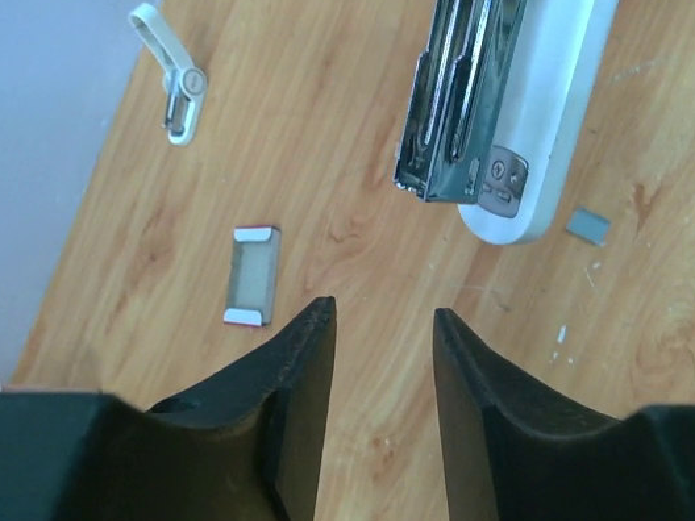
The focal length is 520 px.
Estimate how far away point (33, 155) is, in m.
0.491
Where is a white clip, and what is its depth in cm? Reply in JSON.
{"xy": [167, 61], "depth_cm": 43.7}
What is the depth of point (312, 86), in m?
0.382
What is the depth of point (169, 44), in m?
0.417
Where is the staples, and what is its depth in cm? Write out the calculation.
Location: (587, 225)
Edge pixels: (570, 217), (606, 235)
Span in the image = sqrt((606 - 570)^2 + (235 - 217)^2) = 40 px
True span: about 2.0 cm
Depth = focal length * true span / span in the image = 520 * 2.0 / 40 = 26.0 cm
